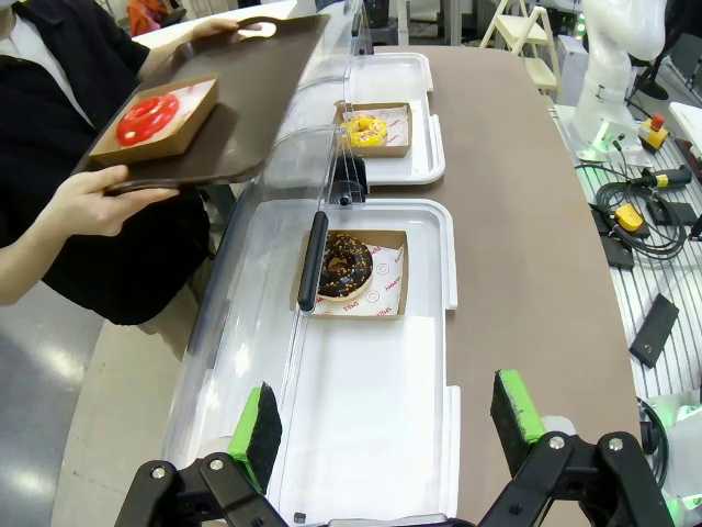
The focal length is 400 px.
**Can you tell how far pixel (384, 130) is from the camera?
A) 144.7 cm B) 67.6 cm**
B

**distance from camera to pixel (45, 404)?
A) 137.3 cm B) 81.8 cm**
A

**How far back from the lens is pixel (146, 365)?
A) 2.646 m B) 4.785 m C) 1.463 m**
C

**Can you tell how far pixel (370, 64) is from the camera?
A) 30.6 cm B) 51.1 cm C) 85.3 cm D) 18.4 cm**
C

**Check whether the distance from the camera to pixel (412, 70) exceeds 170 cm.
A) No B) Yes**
A

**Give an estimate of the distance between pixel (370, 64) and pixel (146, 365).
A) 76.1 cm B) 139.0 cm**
B

